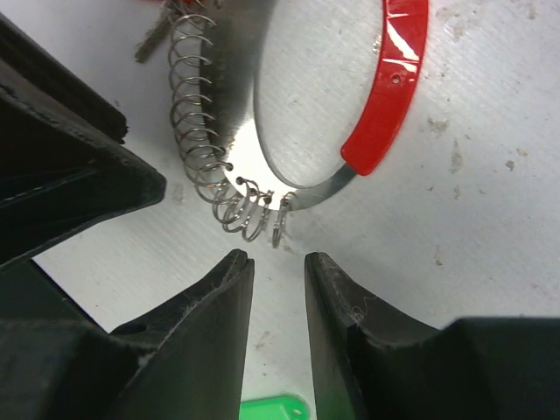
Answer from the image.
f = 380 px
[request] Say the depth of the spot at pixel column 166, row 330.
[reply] 7.1 cm.
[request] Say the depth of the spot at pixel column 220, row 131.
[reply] 18.2 cm.
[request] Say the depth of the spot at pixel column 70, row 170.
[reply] 12.0 cm.
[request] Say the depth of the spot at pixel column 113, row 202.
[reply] 14.1 cm.
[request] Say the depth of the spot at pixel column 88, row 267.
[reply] 23.0 cm.
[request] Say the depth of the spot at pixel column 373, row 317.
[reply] 7.9 cm.
